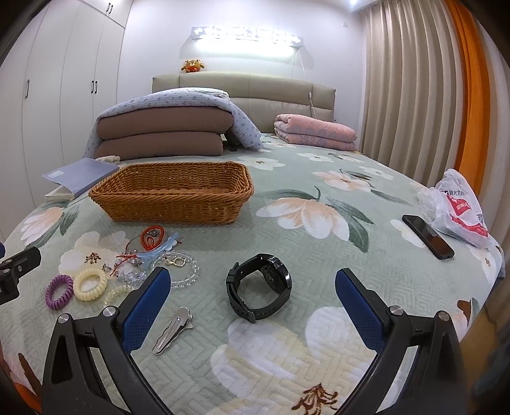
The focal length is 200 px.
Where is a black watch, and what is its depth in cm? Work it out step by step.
Position in the image: (275, 273)
Endpoints: (229, 300), (289, 272)
Size in pixels = √((289 − 229)² + (300 − 272)²) = 66 px
Physical size ≈ 6.1 cm
Distance = focal length × physical size ÷ size in pixels = 200 × 6.1 ÷ 66 = 18.5 cm
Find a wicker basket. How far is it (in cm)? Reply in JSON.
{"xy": [202, 200], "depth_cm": 26.0}
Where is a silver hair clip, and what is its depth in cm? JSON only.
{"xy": [181, 320], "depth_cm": 15.5}
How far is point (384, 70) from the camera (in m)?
1.26
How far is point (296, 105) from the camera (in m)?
1.69
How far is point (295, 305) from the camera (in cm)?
18.2
